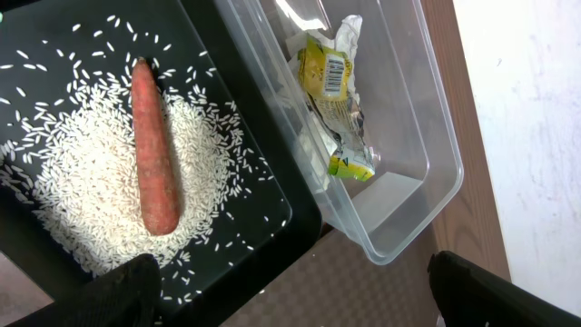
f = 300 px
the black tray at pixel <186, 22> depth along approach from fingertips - 18.7 cm
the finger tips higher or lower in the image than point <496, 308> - higher
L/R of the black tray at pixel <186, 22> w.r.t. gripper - left
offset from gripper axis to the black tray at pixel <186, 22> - 8.4 cm left, then 7.1 cm up
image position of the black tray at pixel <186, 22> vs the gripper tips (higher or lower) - higher
